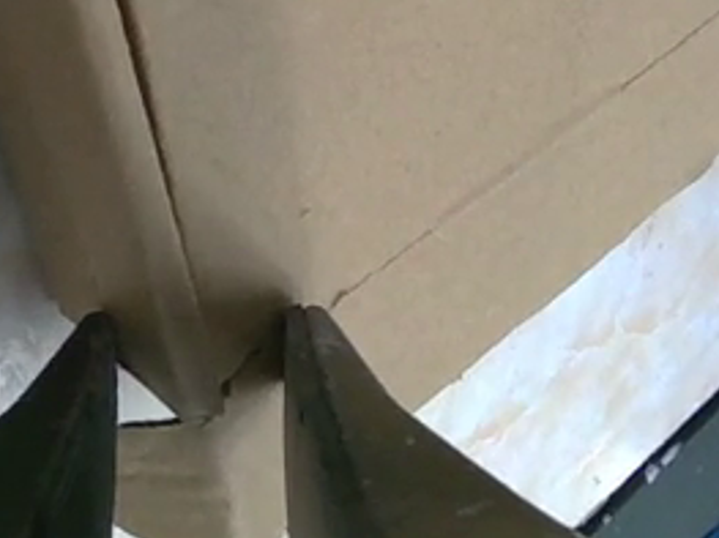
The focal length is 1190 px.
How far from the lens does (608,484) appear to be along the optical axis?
33.8cm

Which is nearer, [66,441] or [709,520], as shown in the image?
[66,441]

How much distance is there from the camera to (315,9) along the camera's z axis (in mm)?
130

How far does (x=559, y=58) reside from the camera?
6.78 inches

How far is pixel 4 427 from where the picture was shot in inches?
3.98

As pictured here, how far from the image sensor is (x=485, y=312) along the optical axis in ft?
0.611

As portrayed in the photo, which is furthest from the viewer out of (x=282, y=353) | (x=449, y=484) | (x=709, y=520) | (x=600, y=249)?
(x=709, y=520)

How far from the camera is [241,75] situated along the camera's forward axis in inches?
4.92

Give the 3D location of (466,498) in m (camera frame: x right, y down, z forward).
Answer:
(0.008, 0.017, 0.091)

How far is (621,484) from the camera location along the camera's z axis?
349 millimetres

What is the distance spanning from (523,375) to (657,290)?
0.054 metres

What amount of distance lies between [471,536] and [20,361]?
0.094 metres

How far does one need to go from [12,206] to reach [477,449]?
15.0 cm

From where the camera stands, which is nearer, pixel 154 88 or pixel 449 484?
pixel 449 484

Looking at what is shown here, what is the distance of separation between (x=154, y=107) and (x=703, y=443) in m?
0.294

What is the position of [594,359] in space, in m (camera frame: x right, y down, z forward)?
(0.056, 0.021, 0.298)

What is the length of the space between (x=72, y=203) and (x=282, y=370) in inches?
1.39

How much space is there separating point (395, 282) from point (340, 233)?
1.6 cm

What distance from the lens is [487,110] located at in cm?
16.3

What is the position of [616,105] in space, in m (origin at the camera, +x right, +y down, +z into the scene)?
(0.040, -0.026, 0.191)

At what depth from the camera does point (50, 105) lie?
0.400 ft

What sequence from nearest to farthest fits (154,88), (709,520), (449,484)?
1. (449,484)
2. (154,88)
3. (709,520)

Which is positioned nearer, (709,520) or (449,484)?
(449,484)
